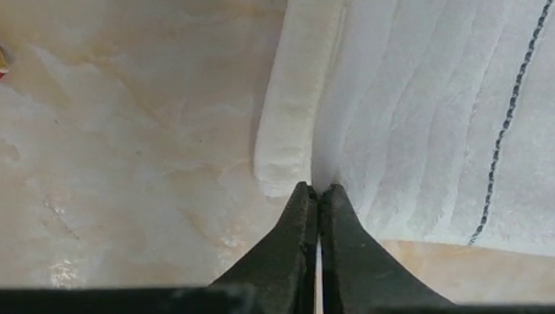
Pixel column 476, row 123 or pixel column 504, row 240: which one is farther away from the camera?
pixel column 504, row 240

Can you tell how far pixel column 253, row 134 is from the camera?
18.2 cm

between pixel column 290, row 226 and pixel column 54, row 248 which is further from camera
pixel column 54, row 248

